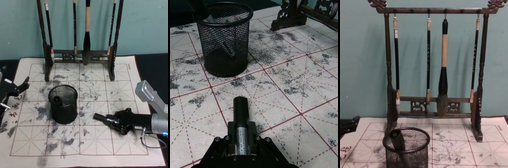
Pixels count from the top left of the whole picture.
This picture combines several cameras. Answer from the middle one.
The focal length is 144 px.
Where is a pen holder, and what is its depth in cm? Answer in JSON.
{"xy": [225, 47], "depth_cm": 21.4}
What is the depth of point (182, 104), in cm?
21.6
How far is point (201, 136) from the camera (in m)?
0.182
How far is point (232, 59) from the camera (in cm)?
23.3
